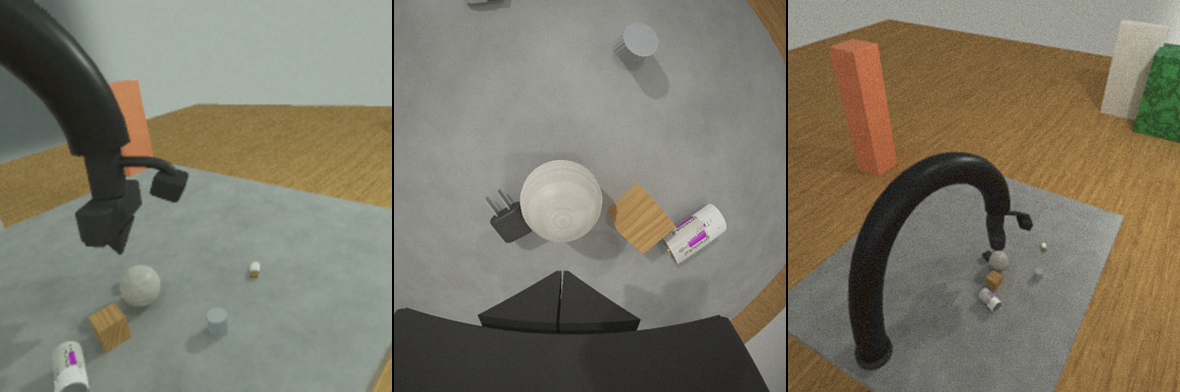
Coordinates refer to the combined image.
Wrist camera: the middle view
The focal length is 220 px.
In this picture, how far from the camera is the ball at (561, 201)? The camera sees the ball at (561, 201) at a depth of 122 mm.
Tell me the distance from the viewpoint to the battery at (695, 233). The distance from the camera to the battery at (695, 233) comes out to 185 mm.
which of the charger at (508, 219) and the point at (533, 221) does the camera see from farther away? Of the charger at (508, 219) and the point at (533, 221), the one farther from the camera is the charger at (508, 219).
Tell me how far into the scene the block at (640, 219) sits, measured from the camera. From the lens, the block at (640, 219) is about 159 mm away.
